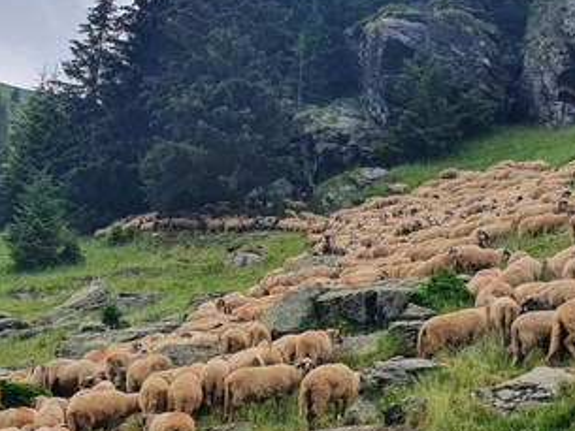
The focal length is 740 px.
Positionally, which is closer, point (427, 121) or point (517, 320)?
point (517, 320)

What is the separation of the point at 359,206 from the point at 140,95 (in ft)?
65.3

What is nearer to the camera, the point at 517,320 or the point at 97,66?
the point at 517,320

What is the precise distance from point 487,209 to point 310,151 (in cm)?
2769

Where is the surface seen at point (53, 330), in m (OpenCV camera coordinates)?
(-9.37, 4.60, 28.73)

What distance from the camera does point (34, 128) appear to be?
56.2 meters

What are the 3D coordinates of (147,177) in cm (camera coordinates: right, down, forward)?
(-889, -233, 4664)

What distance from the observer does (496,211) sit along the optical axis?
27548mm

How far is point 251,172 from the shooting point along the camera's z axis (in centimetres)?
4734

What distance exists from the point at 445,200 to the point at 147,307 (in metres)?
15.2

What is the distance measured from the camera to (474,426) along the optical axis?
10.6 m

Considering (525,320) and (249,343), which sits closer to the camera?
(525,320)

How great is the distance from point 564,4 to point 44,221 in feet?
125

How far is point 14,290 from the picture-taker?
126ft

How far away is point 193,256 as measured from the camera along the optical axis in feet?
131

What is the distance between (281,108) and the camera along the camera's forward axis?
54937 millimetres

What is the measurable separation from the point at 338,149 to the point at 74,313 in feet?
93.4

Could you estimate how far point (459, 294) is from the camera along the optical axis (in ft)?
57.1

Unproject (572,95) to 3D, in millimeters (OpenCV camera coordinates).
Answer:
(18889, -7912, 51805)

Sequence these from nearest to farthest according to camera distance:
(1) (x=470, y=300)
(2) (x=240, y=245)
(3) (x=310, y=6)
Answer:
(1) (x=470, y=300) → (2) (x=240, y=245) → (3) (x=310, y=6)

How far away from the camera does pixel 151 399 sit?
1383 centimetres

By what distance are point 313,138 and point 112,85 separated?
15876 mm

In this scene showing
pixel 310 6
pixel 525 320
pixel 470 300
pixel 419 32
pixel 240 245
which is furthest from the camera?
pixel 310 6
